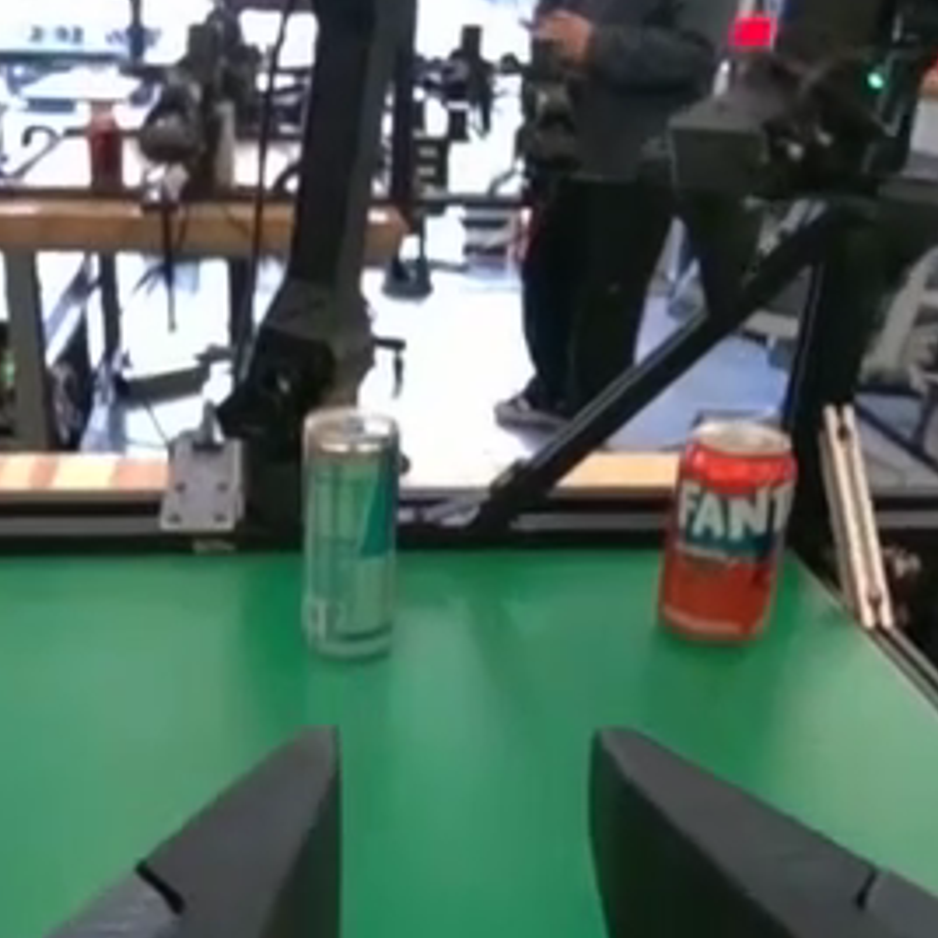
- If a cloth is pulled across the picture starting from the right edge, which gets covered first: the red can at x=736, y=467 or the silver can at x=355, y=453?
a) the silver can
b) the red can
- b
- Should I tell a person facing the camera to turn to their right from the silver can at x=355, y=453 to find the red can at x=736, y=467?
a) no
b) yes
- a
